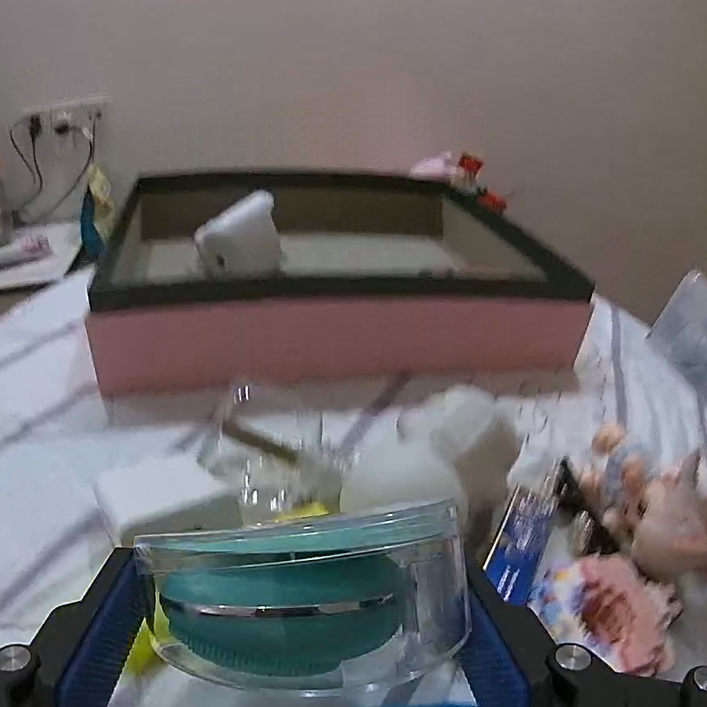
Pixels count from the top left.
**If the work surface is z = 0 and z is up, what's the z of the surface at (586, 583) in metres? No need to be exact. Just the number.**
0.02

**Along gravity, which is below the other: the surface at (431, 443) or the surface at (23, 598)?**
surface at (23, 598)

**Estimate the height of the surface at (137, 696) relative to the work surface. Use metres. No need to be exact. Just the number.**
0.00

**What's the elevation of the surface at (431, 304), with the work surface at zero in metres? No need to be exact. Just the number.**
0.04

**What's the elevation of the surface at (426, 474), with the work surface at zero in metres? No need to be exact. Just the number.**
0.03

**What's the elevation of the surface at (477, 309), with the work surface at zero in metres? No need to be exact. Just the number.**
0.04

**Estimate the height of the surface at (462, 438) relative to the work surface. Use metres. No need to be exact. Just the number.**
0.04

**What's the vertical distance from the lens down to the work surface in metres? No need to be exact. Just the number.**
0.15

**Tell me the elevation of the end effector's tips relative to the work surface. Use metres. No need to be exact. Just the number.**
0.04

